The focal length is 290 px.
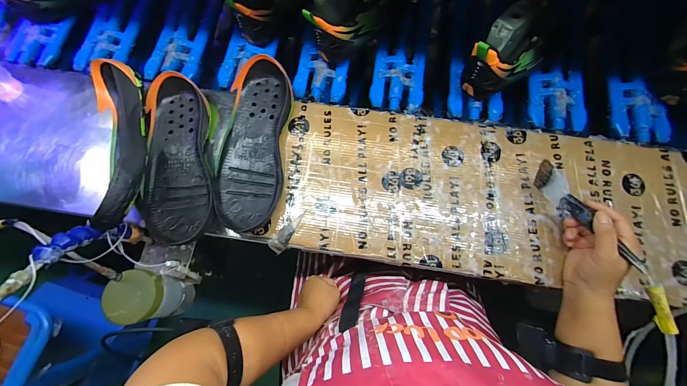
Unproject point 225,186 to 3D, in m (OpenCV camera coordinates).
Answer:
(-0.174, -0.009, 0.435)

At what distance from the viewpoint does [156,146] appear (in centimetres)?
45.2

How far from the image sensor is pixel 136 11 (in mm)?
606

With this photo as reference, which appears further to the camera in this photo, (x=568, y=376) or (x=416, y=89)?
(x=416, y=89)

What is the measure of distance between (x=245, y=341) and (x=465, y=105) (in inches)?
19.80

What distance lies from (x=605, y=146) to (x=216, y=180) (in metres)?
0.615

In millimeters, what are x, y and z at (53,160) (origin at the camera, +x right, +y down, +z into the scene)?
(-475, -52, 482)

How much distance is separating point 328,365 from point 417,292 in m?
0.216

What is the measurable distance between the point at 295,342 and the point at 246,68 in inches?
15.94

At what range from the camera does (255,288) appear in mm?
1125

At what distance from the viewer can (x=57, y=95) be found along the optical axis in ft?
1.668

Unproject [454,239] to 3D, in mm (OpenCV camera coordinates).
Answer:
(162, 68, 430)

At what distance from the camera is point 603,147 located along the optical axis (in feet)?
1.568

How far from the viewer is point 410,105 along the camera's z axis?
0.497 meters

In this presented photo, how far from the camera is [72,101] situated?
50.4 cm

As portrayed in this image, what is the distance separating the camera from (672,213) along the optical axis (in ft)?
1.507

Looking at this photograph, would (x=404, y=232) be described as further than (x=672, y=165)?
No

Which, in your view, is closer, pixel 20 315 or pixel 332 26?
pixel 332 26

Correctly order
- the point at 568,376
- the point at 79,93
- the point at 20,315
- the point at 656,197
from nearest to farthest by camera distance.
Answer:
the point at 568,376 → the point at 656,197 → the point at 79,93 → the point at 20,315

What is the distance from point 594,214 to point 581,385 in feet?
0.685

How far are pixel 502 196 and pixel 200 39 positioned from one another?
2.062ft

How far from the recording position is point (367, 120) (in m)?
0.473

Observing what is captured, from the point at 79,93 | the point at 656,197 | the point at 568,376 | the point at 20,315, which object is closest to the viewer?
the point at 568,376
